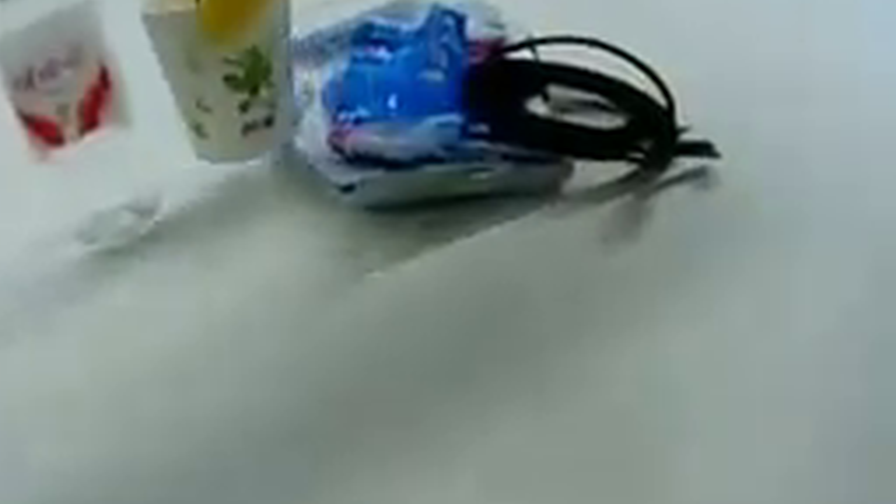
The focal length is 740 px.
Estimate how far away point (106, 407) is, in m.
0.27
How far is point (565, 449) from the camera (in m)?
0.23
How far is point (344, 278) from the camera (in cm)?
30.9
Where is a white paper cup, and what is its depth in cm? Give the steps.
Pixel: (229, 85)
Opposite edges: (164, 73), (290, 68)
Apparent span = sqrt((290 - 164)^2 + (73 - 68)^2) = 126 px
Real span: about 5.7 cm
Distance from the camera = focal length * real span / apparent span = 740 * 5.7 / 126 = 33.5 cm
